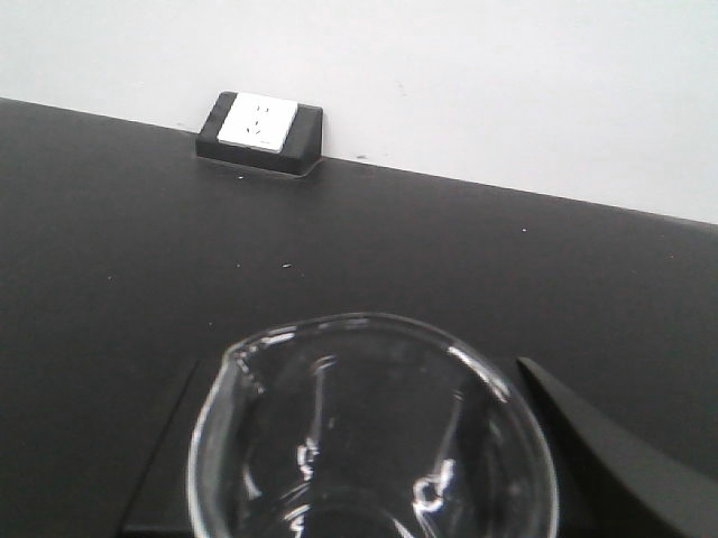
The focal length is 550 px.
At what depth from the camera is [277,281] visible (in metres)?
0.492

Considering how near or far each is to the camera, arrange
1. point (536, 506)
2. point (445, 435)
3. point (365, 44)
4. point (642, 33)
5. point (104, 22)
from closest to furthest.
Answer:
point (536, 506) → point (445, 435) → point (642, 33) → point (365, 44) → point (104, 22)

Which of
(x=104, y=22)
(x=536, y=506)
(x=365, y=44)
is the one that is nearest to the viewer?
(x=536, y=506)

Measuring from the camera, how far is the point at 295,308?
0.460 metres

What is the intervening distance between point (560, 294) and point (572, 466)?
461 mm

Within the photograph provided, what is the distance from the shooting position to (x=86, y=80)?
2.697 ft

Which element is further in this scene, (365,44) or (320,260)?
(365,44)

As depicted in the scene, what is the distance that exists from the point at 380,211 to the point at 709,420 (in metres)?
0.373

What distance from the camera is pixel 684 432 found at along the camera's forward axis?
378 millimetres

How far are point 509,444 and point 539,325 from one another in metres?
0.400

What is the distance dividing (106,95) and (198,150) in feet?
0.702

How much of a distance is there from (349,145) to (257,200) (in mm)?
191

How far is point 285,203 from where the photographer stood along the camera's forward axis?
63.6cm

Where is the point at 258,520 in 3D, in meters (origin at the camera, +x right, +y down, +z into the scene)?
(-0.017, 0.048, 0.099)

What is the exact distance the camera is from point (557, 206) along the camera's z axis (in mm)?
707

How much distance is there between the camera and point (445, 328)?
17.91 inches

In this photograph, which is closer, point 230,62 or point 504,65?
point 504,65

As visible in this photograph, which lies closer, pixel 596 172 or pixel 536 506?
pixel 536 506

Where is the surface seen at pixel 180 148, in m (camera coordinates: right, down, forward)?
(-0.240, -0.140, 0.753)

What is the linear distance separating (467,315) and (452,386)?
1.235 ft

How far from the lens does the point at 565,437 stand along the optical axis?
0.092 meters

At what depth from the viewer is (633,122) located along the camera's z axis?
2.196 feet

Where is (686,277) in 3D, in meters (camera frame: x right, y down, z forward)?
(0.337, 0.027, 0.575)
